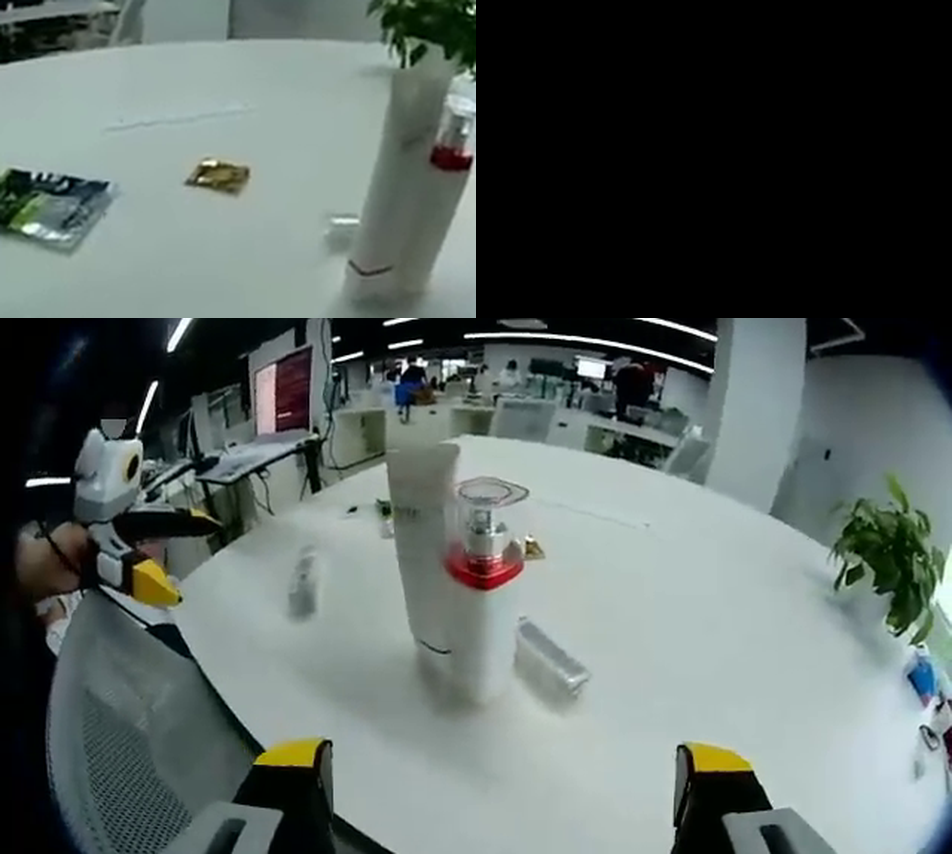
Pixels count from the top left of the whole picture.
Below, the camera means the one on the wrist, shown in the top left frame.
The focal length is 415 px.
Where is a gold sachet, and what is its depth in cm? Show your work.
Location: (219, 175)
Edges: (194, 171), (246, 180)
Span in pixels = √((246 − 194)² + (180 − 171)²) = 53 px
Actual span ≈ 6.3 cm
Distance = focal length × actual span ÷ span in pixels = 415 × 6.3 ÷ 53 = 49.3 cm
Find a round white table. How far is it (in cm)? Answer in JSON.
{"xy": [249, 116], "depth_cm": 66.9}
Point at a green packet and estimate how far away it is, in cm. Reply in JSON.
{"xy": [34, 206], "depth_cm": 39.5}
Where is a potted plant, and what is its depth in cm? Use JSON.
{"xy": [448, 34], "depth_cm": 87.3}
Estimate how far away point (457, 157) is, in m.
0.271
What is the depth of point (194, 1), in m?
2.848
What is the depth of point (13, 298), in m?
0.297
